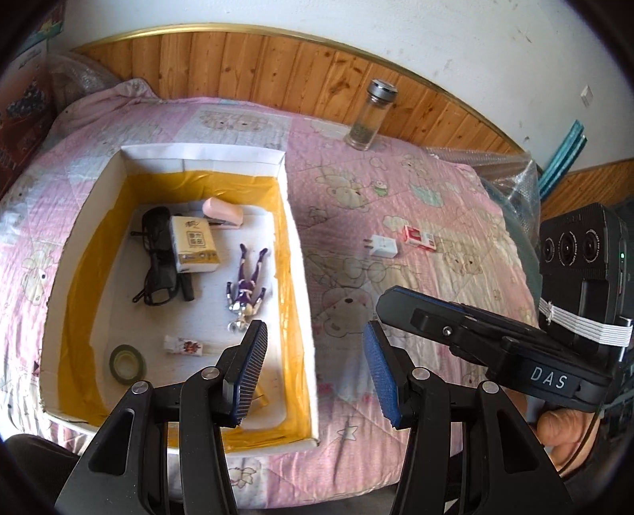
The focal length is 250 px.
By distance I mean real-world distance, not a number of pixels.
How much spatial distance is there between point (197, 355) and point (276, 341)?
9.6 centimetres

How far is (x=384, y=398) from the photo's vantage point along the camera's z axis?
3.02 inches

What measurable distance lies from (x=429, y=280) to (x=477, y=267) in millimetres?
182

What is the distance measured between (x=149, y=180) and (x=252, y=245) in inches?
6.99

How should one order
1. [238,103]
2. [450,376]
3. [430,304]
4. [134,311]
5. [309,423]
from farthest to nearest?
[238,103] > [450,376] > [134,311] > [309,423] > [430,304]

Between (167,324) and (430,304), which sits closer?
(430,304)

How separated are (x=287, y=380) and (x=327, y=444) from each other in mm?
97

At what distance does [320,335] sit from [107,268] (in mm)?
284

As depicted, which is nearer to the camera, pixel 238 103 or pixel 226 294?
pixel 226 294

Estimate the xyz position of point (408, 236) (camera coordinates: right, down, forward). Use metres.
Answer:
(0.167, -0.039, 0.430)

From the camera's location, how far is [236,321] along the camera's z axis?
0.27 m

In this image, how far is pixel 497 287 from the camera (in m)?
0.47

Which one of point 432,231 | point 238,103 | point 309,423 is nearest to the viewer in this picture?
point 309,423

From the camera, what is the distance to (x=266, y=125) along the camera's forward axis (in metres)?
0.52

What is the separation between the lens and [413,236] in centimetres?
43.4

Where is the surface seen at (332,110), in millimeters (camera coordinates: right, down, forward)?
(46, -416, 608)

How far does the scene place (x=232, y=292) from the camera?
0.29m

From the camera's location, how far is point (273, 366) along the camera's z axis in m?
0.26

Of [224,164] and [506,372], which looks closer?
[506,372]

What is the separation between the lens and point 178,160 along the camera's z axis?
0.26 meters

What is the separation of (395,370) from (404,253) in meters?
0.37

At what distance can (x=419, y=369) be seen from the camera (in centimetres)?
7.7

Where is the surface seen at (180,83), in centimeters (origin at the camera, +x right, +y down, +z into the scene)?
(-36.6, -47.5, 46.4)
